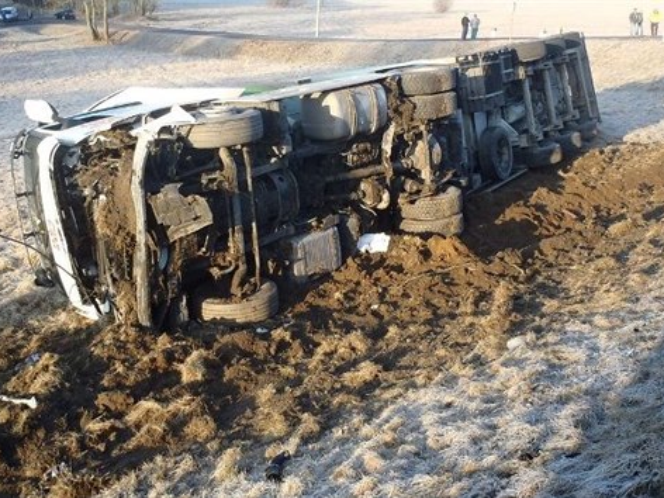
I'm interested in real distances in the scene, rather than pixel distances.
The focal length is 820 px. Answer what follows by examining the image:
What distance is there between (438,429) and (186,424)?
72.5 inches

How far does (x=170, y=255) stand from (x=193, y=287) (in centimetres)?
60

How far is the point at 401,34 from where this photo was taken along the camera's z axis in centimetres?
4961

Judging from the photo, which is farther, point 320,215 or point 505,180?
point 505,180

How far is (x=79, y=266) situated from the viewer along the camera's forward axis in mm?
7392

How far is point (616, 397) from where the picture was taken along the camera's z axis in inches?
208

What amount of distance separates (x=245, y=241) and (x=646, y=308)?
3.62m

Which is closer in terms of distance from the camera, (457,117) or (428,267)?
(428,267)

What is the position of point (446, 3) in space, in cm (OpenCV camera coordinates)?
(1054, -2256, 7524)

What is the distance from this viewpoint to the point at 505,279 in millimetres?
8208

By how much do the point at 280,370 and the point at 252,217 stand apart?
5.25 ft

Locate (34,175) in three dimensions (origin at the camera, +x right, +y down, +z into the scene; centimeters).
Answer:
(-267, -66, 742)

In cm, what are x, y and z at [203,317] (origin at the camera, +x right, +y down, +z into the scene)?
(-118, 63, 756)

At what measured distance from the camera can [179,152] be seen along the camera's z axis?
7.39m

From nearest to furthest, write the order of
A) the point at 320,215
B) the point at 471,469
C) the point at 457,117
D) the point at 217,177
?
the point at 471,469 → the point at 217,177 → the point at 320,215 → the point at 457,117

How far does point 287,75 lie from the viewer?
3242 centimetres

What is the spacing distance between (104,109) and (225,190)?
2.53 metres

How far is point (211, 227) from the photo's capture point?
7.34 m

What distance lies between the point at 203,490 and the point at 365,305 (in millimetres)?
3135

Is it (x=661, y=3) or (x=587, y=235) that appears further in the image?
(x=661, y=3)

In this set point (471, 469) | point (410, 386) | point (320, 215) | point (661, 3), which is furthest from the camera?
point (661, 3)

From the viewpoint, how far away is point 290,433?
18.6ft

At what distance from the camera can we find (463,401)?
5736 millimetres
